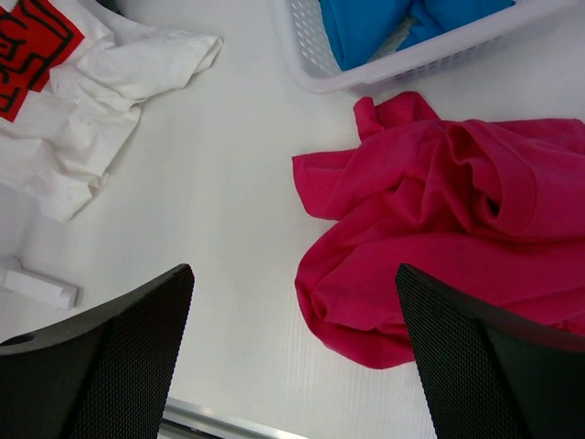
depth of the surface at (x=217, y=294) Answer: 42.4cm
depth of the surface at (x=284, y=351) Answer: 38.1cm
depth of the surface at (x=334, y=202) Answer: 34.1cm
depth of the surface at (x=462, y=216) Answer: 27.4cm
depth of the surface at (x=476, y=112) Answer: 33.7cm
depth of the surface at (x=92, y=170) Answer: 50.3cm
